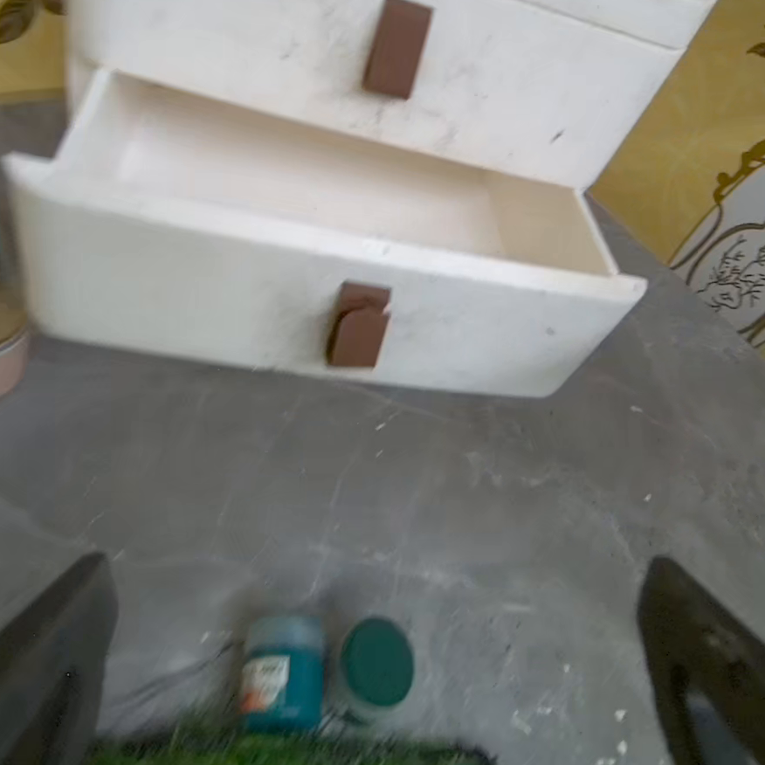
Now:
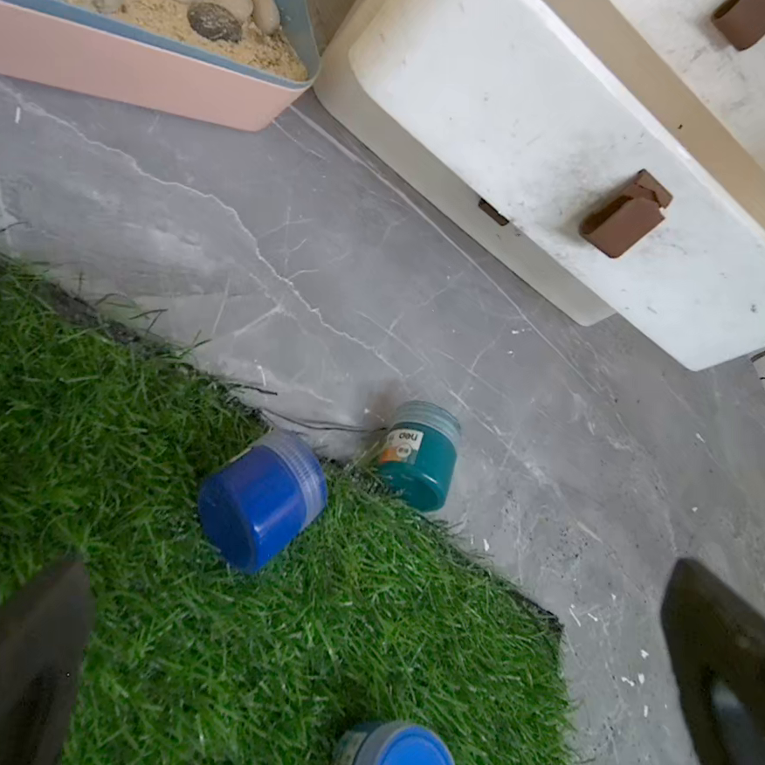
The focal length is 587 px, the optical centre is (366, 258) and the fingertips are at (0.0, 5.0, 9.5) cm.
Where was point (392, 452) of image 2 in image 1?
[255, 697]
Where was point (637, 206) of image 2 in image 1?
[354, 319]
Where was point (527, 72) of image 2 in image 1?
[168, 259]
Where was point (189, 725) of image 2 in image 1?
out of view
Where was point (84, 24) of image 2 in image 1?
out of view
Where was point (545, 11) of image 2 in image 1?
[146, 205]
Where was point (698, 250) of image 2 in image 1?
[455, 314]
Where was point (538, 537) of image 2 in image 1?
[455, 655]
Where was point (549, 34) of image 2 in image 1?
[161, 224]
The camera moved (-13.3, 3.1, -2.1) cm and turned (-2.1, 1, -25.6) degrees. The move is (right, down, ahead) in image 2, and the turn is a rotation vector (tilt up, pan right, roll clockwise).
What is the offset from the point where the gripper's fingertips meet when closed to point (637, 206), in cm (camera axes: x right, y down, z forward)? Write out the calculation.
In image 1: (354, 319)
Lens distortion: small
With the camera's turn undone = (354, 319) rotated by (2.1, -1, 25.6) degrees = (324, 285)
Shift in x = 324 - 637 = -313 px
Pixels from centre = 324 - 366 = -42 px
Depth = (focal length * move right - pixels from centre * move ahead) / shift = (587 * (-13.3) - (-42) * (-2.1)) / (-313) = (-7807.1 - 88.2) / (-313) = -7895.3 / (-313) = 25.2 cm
Right of the camera = (x - centre x) * depth / focal length = (637 - 366) * 25.2 / 587 = 11.6 cm
Down from the camera = (y - centre y) * depth / focal length = (206 - 258) * 25.2 / 587 = -2.2 cm
Offset = (right, down, depth) - fingertips = (11.6, -2.2, 25.2) - (0.0, 5.0, 9.5) = (11.6, -7.2, 15.7) cm
If I closed now, would that point be between the fingertips? no
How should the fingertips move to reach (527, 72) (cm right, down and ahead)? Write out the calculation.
In image 1: (168, 259)
Lens distortion: small
With the camera's turn undone = (168, 259) rotated by (2.1, -1, 25.6) degrees = (180, 149)
Shift in x = 180 - 527 = -347 px
Pixels from centre = 180 - 366 = -186 px
Depth = (focal length * move right - pixels from centre * move ahead) / shift = (587 * (-13.3) - (-186) * (-2.1)) / (-347) = (-7807.1 - 390.6) / (-347) = -8197.7 / (-347) = 23.6 cm
Right of the camera ~ 6.5 cm
Down from the camera ~ -7.0 cm
Offset = (right, down, depth) - fingertips = (6.5, -7.0, 23.6) - (0.0, 5.0, 9.5) = (6.5, -12.0, 14.1) cm
If I closed now, would that point be between the fingertips? no
